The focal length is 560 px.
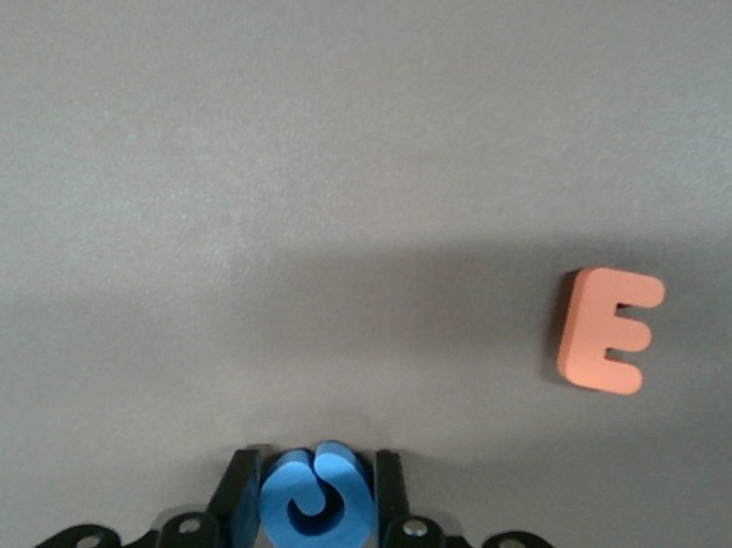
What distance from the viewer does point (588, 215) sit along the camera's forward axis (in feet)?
0.497

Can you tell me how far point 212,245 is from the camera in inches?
6.11

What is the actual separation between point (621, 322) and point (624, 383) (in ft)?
0.052

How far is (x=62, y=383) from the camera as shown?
0.521ft

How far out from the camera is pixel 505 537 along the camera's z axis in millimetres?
111

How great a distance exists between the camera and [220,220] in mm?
155

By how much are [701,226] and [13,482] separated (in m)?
0.209

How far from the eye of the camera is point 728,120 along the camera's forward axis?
0.149 meters

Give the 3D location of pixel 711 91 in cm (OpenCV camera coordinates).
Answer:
(9.0, -4.8, 14.9)

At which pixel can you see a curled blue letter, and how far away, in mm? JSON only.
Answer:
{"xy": [315, 508], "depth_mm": 147}

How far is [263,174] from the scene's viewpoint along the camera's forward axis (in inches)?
6.05

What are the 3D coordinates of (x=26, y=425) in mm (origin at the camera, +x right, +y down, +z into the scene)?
(-100, 45, 160)

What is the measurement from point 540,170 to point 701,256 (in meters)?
0.049

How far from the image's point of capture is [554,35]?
149mm

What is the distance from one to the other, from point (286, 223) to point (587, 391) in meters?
0.095
